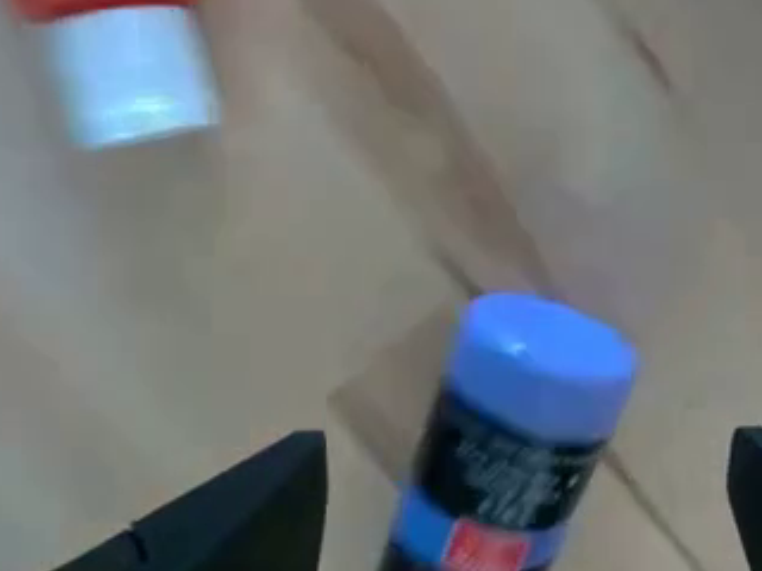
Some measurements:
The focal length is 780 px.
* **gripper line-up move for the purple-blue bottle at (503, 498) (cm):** left 0.5; down 2.0
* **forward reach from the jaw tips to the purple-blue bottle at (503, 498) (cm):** 2.5
